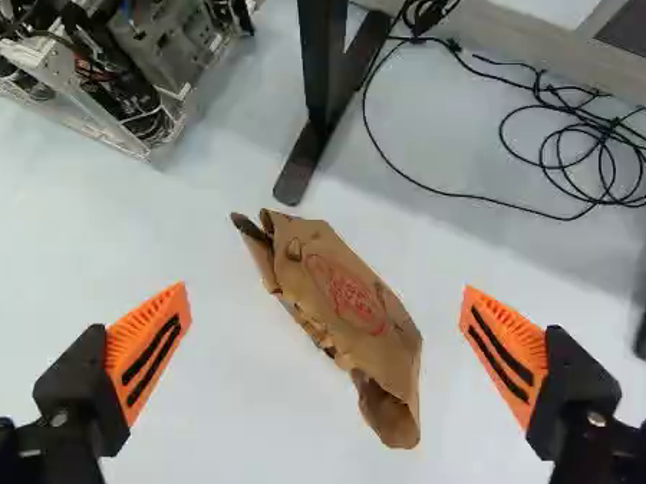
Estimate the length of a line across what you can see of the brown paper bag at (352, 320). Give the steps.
True size ≈ 34.4 cm
Endpoints: (270, 210), (420, 410)
Size in the image = √((420 - 270)² + (410 - 210)²) = 250 px
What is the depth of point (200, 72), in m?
0.813
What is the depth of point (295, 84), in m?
0.899
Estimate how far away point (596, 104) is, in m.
0.885
